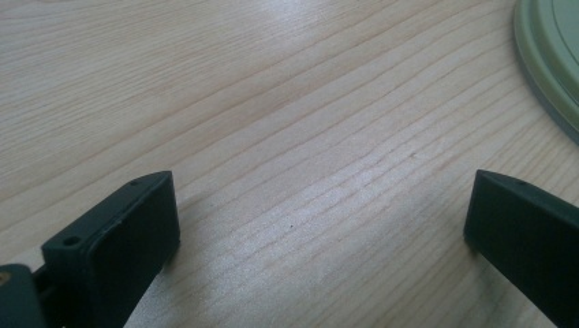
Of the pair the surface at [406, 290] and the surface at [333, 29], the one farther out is the surface at [333, 29].
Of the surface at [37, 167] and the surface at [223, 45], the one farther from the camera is the surface at [223, 45].
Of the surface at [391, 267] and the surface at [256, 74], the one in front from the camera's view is the surface at [391, 267].
